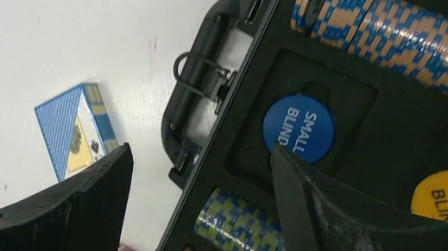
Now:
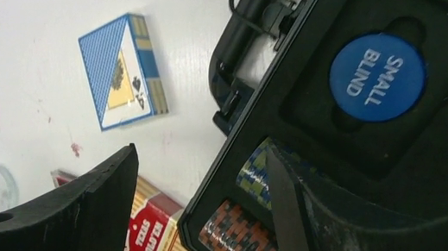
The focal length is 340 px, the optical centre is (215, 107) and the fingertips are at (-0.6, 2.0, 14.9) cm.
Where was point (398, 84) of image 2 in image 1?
[315, 134]
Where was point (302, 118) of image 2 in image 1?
[244, 167]
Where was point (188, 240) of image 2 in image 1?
out of view
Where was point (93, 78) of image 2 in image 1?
[51, 143]
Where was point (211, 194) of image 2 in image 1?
[174, 243]
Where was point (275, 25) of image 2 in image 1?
[215, 91]
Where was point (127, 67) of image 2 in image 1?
[85, 132]
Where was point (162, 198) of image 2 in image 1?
out of view
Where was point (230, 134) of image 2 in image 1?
[187, 185]
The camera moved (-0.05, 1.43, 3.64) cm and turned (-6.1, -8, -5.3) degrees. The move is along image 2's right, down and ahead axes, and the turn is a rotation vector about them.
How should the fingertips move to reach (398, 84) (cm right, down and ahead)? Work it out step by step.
Same point in image 1: (315, 134)
Lens distortion: small
Corrected for the turn = (315, 134) rotated by (6.1, 8, 5.3) degrees = (367, 110)
Disparity in x = 367 - 398 = -31 px
Pixels from centre = 367 - 215 = 152 px
Depth = (focal length × move right - pixels from centre × move ahead) / disparity = (340 × (-0.05) - 152 × 3.64) / (-31) = (-17 - 553.28) / (-31) = -570.28 / (-31) = 18.4 cm
Right of the camera = (x - centre x) × depth / focal length = (398 - 215) × 18.4 / 340 = 9.9 cm
Down from the camera = (y - centre y) × depth / focal length = (84 - 107) × 18.4 / 340 = -1.2 cm
Offset = (right, down, depth) - fingertips = (9.9, -1.2, 18.4) - (-0.6, 2.0, 14.9) = (10.5, -3.2, 3.5) cm
Between the fingers? no
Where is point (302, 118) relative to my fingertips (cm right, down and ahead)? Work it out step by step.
Same point in image 1: (244, 167)
Lens distortion: small
Corrected for the turn = (244, 167) rotated by (6.1, 8, 5.3) degrees = (288, 136)
Disparity in y = 136 - 118 = 18 px
Pixels from centre = 136 - 107 = 29 px
Depth = (focal length × move down - pixels from centre × move ahead) / disparity = (340 × 1.43 - 29 × 3.64) / 18 = (486.2 - 105.56) / 18 = 380.64 / 18 = 21.1 cm
Right of the camera = (x - centre x) × depth / focal length = (302 - 215) × 21.1 / 340 = 5.4 cm
Down from the camera = (y - centre y) × depth / focal length = (118 - 107) × 21.1 / 340 = 0.7 cm
Offset = (right, down, depth) - fingertips = (5.4, 0.7, 21.1) - (-0.6, 2.0, 14.9) = (6.0, -1.3, 6.2) cm
Between the fingers? no
